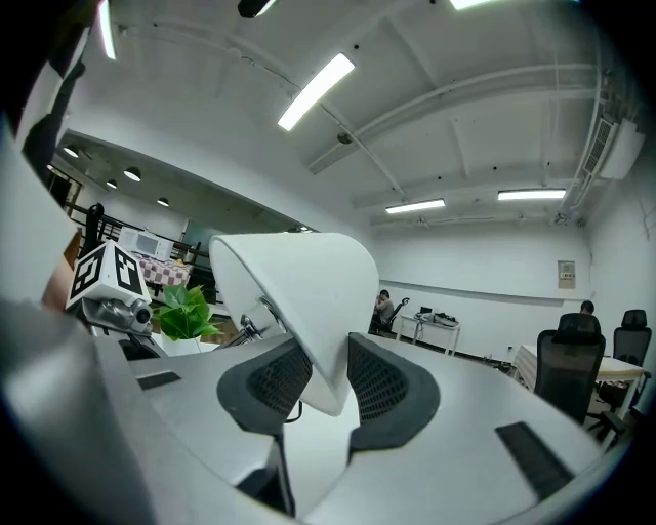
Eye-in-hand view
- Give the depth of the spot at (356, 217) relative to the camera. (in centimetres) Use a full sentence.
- The range from the camera to the spot at (356, 217) is 444 cm.
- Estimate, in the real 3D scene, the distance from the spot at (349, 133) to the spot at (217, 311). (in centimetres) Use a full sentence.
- The vector from the spot at (349, 133) to the spot at (217, 311) has a length of 354 cm.
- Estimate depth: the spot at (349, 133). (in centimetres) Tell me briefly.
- The scene depth at the spot at (349, 133) is 173 cm.
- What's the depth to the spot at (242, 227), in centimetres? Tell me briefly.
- The depth of the spot at (242, 227) is 657 cm.
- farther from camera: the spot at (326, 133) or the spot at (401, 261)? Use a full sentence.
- Between the spot at (326, 133) and the spot at (401, 261), the one lying at greater depth is the spot at (401, 261).
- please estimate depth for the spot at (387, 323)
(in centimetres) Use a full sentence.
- The distance between the lens and the spot at (387, 323) is 297 cm.
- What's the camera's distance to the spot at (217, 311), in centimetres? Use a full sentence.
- Measured from the camera, the spot at (217, 311) is 238 cm away.
